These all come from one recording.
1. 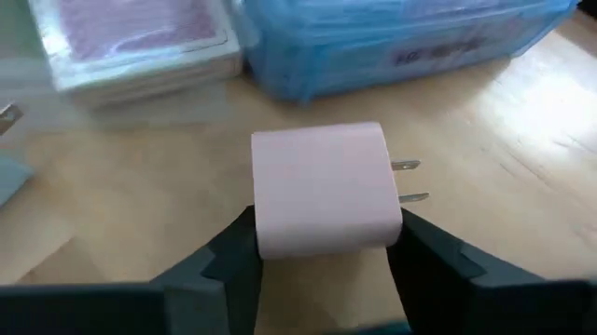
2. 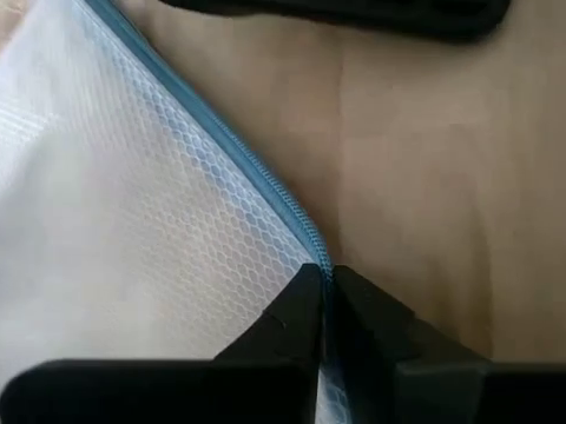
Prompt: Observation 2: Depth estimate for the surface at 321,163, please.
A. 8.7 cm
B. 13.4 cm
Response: B

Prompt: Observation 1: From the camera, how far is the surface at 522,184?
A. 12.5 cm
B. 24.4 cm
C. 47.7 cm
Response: A

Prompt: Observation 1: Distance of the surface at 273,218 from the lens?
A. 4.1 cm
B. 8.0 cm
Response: B

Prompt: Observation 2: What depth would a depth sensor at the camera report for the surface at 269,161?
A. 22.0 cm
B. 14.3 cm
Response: B

